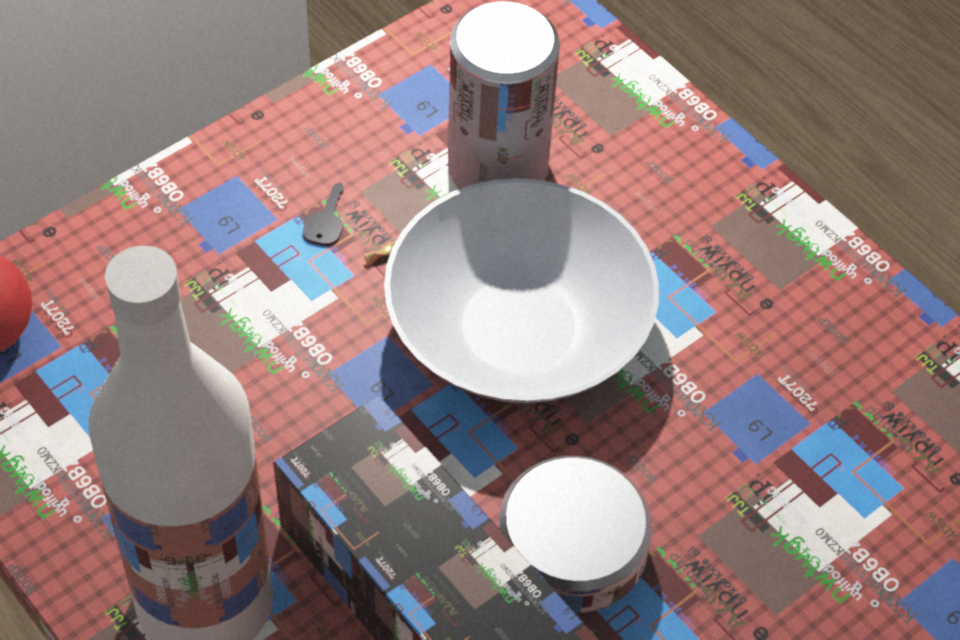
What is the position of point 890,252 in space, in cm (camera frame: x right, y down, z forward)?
(48.6, -8.0, 222.9)

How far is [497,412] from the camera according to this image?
1119 mm

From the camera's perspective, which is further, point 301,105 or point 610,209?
point 301,105

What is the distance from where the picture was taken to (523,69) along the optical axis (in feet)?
3.653

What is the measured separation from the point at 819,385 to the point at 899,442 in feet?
0.193

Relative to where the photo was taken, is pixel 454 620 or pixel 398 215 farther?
pixel 398 215

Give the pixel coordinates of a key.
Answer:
(325, 221)

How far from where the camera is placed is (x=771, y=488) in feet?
3.590

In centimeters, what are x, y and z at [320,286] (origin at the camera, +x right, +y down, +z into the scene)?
(-9.9, -2.1, 116.8)

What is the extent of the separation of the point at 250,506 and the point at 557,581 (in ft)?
0.606

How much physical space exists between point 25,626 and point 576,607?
1.034 meters

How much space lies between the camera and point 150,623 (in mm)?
1002

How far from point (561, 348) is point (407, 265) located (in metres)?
0.106

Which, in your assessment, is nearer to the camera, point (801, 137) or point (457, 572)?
point (457, 572)

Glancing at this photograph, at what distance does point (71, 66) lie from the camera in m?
1.595

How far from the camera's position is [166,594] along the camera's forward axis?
3.147 feet

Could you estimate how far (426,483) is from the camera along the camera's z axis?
100.7cm

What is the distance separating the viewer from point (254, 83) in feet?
5.831
